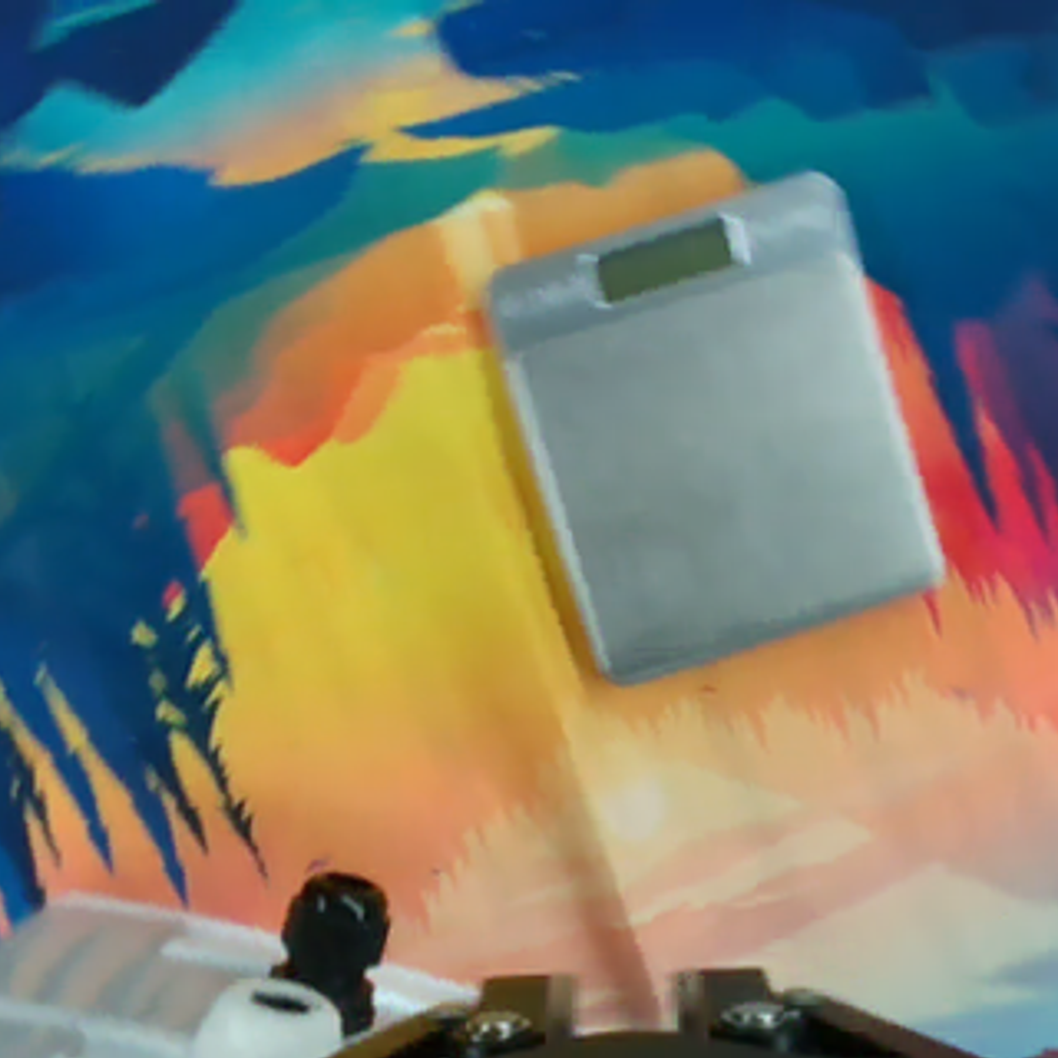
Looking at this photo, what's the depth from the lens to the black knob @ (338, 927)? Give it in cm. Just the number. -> 37.2
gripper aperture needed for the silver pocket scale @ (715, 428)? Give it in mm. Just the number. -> 110
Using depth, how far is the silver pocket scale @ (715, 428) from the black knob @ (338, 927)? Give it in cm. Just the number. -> 17.9
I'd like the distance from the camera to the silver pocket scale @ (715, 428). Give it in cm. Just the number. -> 44.2
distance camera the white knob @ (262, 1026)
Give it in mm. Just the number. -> 283
